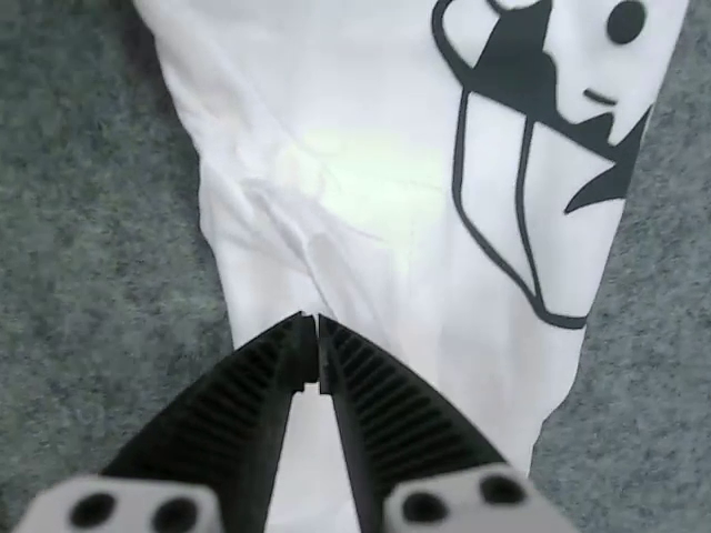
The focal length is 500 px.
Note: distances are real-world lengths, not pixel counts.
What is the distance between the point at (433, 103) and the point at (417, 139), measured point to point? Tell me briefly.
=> approx 1.1cm
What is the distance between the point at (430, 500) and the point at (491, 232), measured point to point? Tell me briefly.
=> approx 11.0cm
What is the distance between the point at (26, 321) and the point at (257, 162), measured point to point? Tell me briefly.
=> approx 9.6cm
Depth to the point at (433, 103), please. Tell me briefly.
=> I'd estimate 15.4cm.
